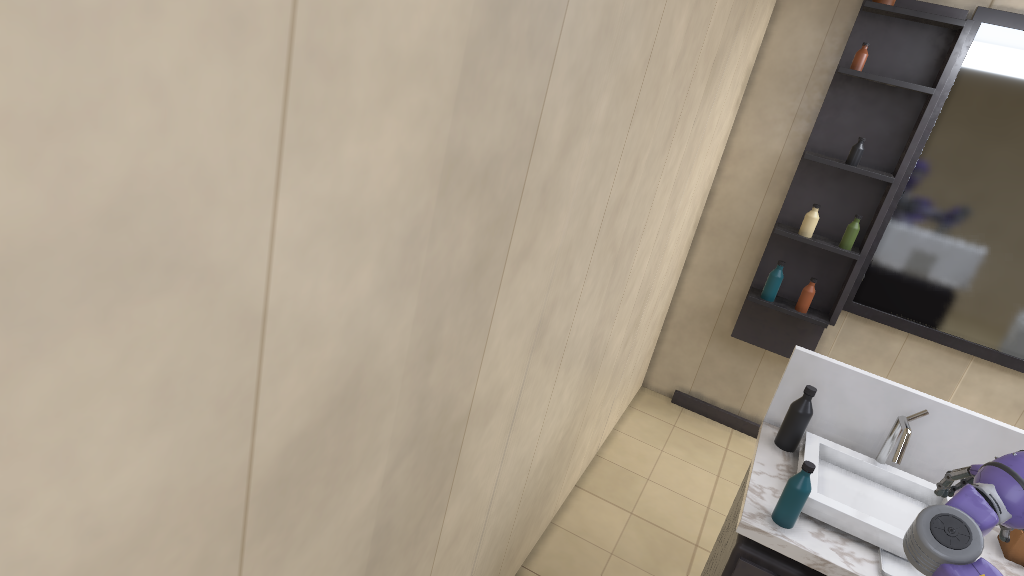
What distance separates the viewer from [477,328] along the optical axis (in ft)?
3.966

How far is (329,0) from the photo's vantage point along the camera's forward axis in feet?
1.930

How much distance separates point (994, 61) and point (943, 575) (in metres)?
2.809

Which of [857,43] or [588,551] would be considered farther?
[857,43]

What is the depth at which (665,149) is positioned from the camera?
7.059 feet

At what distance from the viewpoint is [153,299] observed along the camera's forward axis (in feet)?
1.750

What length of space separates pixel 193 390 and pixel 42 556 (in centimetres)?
16.6

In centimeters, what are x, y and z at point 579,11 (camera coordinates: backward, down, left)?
(-110.4, -45.9, -11.2)

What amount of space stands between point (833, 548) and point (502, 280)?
109.4cm

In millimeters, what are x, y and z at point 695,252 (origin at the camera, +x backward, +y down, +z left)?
(-3756, -201, -1037)

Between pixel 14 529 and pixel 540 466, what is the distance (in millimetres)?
1799

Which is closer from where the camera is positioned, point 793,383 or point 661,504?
point 793,383

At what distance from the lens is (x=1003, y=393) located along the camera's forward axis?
328.6 centimetres

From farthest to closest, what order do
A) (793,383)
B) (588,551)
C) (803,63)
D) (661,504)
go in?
1. (803,63)
2. (661,504)
3. (588,551)
4. (793,383)

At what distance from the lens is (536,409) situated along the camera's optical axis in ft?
6.057

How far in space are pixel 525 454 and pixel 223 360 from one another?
139.2cm

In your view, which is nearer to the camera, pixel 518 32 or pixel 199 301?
pixel 199 301

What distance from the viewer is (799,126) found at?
132.66 inches

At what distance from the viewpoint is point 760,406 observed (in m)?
3.822

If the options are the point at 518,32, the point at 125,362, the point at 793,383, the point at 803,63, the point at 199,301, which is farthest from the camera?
the point at 803,63

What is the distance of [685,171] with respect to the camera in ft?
8.755

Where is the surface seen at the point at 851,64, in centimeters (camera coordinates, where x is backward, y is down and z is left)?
(-301.2, -101.3, -153.9)

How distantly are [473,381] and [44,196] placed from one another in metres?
0.927
